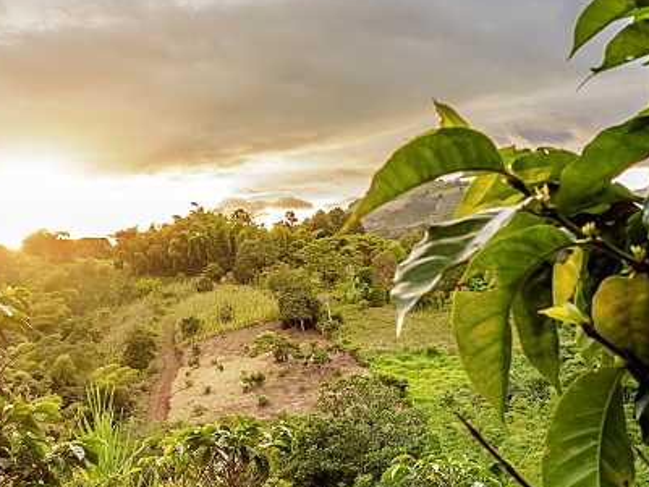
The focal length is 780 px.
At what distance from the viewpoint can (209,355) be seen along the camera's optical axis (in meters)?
18.1

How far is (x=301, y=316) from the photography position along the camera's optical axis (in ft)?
60.8

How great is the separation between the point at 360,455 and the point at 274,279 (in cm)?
1038

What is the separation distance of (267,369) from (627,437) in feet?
50.7

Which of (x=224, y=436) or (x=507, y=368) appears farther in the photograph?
(x=224, y=436)

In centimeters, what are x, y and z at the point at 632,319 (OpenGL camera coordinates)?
(28, -7, -76)

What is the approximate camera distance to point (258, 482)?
5609mm

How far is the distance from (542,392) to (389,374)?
11.2ft

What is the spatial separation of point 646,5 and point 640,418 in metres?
0.39

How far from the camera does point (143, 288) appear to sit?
85.0 feet

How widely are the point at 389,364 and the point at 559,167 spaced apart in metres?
14.7

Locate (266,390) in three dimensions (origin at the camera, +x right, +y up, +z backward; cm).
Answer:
(-114, -286, -1477)

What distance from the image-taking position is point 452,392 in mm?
13171

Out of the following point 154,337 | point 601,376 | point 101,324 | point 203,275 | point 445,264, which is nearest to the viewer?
point 445,264

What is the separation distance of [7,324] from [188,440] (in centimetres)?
102

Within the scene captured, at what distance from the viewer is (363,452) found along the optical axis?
9665 millimetres

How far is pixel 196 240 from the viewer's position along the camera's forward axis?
2816cm

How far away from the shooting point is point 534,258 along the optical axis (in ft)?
2.42

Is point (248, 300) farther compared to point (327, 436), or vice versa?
point (248, 300)

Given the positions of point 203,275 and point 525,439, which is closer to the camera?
point 525,439

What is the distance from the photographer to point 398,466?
13.5 feet

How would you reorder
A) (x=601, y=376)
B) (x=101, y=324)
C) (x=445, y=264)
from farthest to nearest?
(x=101, y=324) → (x=601, y=376) → (x=445, y=264)

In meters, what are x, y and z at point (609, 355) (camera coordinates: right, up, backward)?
(0.29, -0.12, -0.84)
